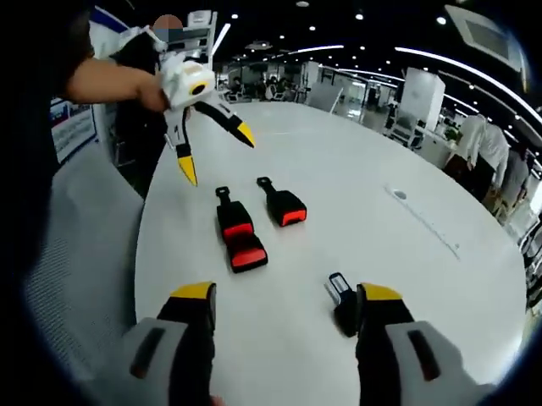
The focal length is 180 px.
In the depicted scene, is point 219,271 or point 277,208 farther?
point 277,208

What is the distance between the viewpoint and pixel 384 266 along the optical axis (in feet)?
0.792

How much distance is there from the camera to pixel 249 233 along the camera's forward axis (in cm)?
26.5

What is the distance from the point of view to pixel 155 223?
0.290 meters

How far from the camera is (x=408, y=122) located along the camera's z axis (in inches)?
91.25

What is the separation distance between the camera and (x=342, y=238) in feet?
0.940

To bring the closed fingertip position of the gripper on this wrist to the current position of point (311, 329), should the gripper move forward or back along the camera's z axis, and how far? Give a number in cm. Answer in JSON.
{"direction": "forward", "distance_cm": 4.8}

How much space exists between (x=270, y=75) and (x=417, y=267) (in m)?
6.478

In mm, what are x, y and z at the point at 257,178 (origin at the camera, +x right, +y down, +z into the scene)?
(-45, -65, 409)

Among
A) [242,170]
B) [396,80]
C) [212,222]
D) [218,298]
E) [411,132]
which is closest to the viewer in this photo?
[218,298]

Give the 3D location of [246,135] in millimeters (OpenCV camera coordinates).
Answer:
(-47, -109, 256)

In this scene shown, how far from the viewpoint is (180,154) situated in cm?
24.6

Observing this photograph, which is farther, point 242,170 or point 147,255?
point 242,170

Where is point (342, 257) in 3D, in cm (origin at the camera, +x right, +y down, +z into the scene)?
(10.1, 7.8, 25.7)

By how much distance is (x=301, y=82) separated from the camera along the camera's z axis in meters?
4.881

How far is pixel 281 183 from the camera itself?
40.8 cm

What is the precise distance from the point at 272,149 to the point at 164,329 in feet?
1.879

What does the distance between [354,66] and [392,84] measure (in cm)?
150.3

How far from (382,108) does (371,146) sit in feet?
15.759

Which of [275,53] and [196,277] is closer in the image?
[196,277]

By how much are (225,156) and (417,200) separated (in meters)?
0.585

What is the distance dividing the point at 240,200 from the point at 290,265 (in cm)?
17.1

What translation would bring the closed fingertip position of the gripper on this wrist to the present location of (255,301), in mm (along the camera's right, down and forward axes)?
(-32, 57, 76)

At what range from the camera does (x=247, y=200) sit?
1.167 feet

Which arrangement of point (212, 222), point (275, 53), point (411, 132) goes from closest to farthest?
1. point (212, 222)
2. point (411, 132)
3. point (275, 53)

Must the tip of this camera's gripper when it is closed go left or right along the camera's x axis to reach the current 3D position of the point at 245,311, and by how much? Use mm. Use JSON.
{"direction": "left", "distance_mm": 43}

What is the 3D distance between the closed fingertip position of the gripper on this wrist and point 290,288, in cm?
10.4
